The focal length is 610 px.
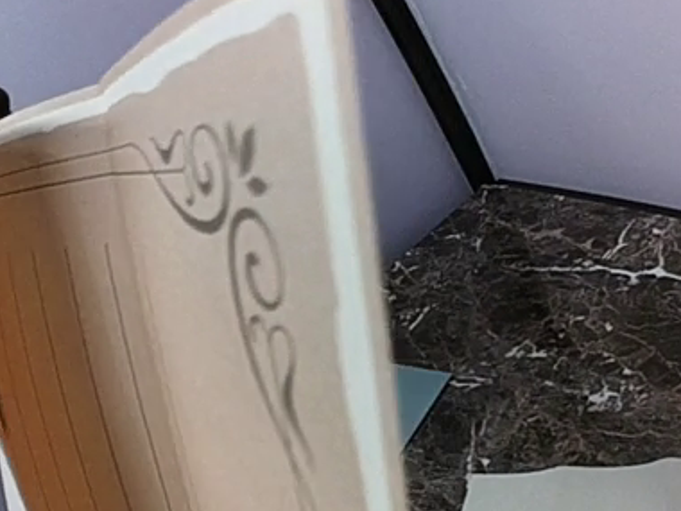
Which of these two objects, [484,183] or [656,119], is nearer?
[656,119]

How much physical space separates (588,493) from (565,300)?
9.17 inches

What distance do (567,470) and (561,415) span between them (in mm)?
60

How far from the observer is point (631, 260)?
58.7cm

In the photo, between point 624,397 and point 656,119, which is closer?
point 624,397

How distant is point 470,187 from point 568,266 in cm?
32.7

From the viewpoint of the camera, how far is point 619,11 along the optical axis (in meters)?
0.533

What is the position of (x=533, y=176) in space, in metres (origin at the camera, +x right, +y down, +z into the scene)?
(0.269, -0.114, 0.832)

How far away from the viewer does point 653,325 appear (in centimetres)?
50.3

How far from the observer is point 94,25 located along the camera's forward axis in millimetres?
641

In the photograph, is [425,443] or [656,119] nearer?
[425,443]

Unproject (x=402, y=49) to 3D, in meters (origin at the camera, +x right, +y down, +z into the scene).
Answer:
(0.085, -0.292, 0.834)

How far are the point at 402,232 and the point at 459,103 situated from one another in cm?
20.6

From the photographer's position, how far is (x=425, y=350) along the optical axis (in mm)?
650

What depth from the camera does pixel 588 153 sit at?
705 mm

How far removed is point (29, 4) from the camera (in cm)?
60.0

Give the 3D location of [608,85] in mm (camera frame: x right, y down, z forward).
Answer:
(287, -190, 608)

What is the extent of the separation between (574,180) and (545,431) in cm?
40.2

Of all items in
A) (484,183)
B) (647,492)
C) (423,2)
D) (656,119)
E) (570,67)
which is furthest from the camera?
(484,183)

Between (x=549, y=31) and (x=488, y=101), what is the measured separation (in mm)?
181

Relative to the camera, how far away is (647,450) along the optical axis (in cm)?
40.9

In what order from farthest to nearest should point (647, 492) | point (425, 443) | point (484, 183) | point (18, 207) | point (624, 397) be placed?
point (484, 183), point (425, 443), point (624, 397), point (647, 492), point (18, 207)

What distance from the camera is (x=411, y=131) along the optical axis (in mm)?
867
